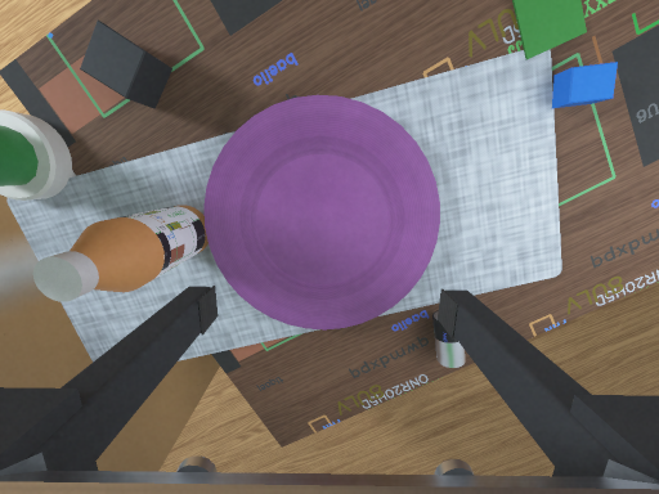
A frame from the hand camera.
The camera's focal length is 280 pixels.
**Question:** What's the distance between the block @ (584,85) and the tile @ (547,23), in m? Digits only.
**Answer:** 0.070

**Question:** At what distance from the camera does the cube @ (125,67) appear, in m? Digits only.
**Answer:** 0.248

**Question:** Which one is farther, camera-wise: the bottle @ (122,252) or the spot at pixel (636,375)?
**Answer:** spot at pixel (636,375)

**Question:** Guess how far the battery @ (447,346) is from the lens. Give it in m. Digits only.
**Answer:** 0.330

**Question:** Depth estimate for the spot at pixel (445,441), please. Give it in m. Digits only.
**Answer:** 1.278

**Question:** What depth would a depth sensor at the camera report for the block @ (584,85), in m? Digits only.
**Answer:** 0.264

